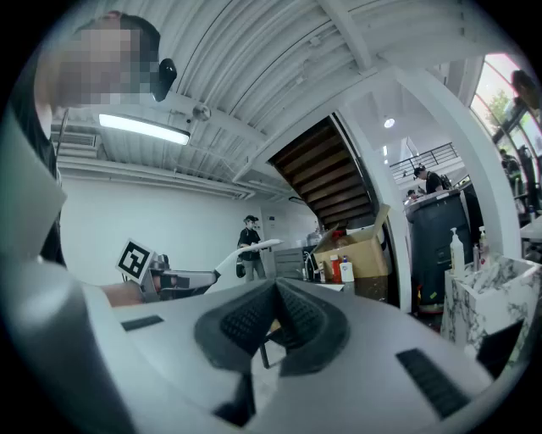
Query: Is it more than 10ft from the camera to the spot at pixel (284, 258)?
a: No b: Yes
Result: a: No
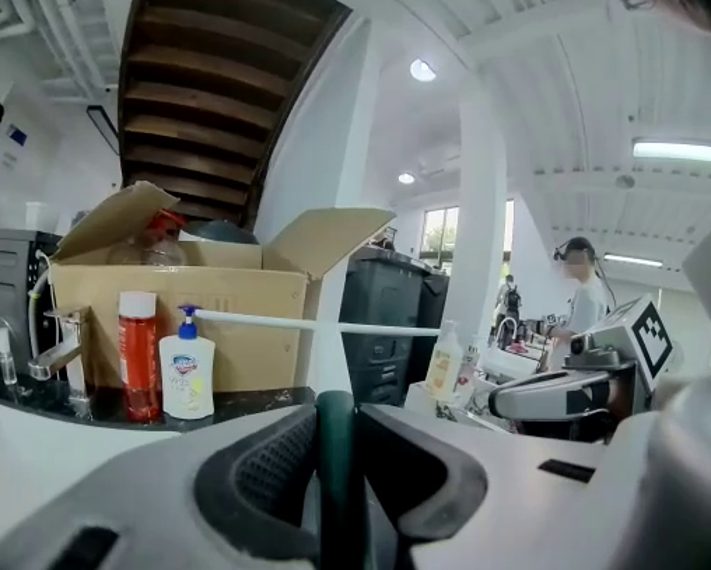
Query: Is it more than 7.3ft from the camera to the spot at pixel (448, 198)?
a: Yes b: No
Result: a: Yes
